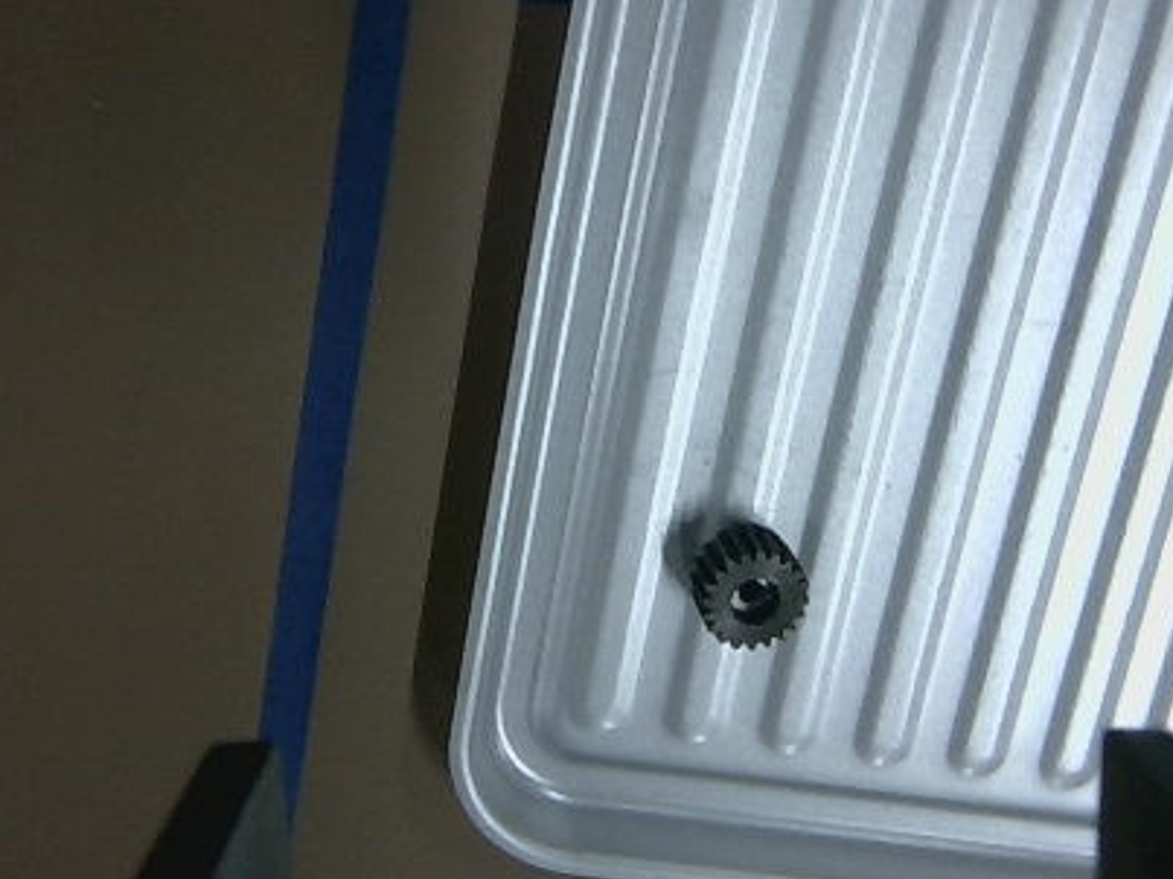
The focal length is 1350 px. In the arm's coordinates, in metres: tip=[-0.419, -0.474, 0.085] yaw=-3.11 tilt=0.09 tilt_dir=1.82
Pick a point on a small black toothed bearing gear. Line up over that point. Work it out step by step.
Small black toothed bearing gear: pixel (746, 571)
Spot straight below the gripper: (634, 474)
Error right in the picture: about 0.020 m
Error up in the picture: about -0.016 m
Picture right, in the arm's axes = (cos(yaw), sin(yaw)) = (cos(-3.11), sin(-3.11)) = (-1.000, -0.032)
Picture up, in the arm's axes = (-sin(yaw), cos(yaw)) = (0.032, -1.000)
Move = error right * picture right + error up * picture up = 0.020 * (-1.000, -0.032) + (-0.016) * (0.032, -1.000) = (-0.021, 0.015) m
New position = tip + move = (-0.419, -0.474) + (-0.021, 0.015) = (-0.440, -0.459) m
Length of the move = sqrt((-0.021)^2 + 0.015^2) = 0.026 m
Lined up before moving (within 0.02 m)? 0.026 >= 0.02, so no
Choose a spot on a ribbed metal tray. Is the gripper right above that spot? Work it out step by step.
Ribbed metal tray: pixel (1020, 213)
Spot straight below the gripper: (634, 474)
Error right in the picture: about 0.072 m
Error up in the picture: about 0.050 m
Picture right, in the arm's axes = (cos(yaw), sin(yaw)) = (cos(-3.11), sin(-3.11)) = (-1.000, -0.032)
Picture up, in the arm's axes = (-sin(yaw), cos(yaw)) = (0.032, -1.000)
Move = error right * picture right + error up * picture up = 0.072 * (-1.000, -0.032) + 0.050 * (0.032, -1.000) = (-0.070, -0.052) m
New position = tip + move = (-0.419, -0.474) + (-0.070, -0.052) = (-0.489, -0.526) m
Length of the move = sqrt((-0.070)^2 + (-0.052)^2) = 0.087 m
Lined up (within 0.02 m)? 0.087 >= 0.02, so no
